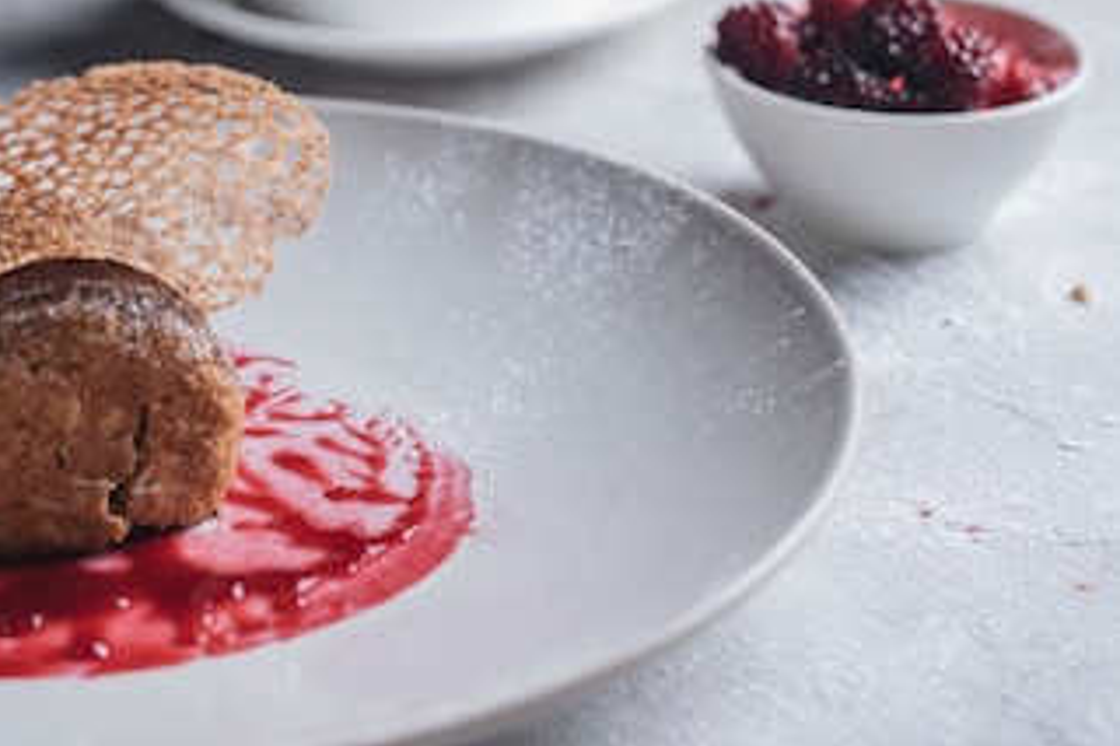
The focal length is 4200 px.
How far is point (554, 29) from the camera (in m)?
1.071
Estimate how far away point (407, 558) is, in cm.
81.4
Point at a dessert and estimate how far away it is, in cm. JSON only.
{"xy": [85, 299], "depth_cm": 81.6}
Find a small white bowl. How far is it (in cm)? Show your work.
Position in the image: (904, 148)
Edge pixels: (764, 173), (1069, 113)
Apparent size = √((1069 − 764)² + (173 − 113)²) = 311 px
Physical size ≈ 7.1 cm
Distance from the camera = focal length × physical size ÷ apparent size = 4200 × 7.1 ÷ 311 = 95.9 cm
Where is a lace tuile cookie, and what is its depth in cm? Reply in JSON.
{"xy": [113, 180], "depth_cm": 90.1}
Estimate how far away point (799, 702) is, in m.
0.803
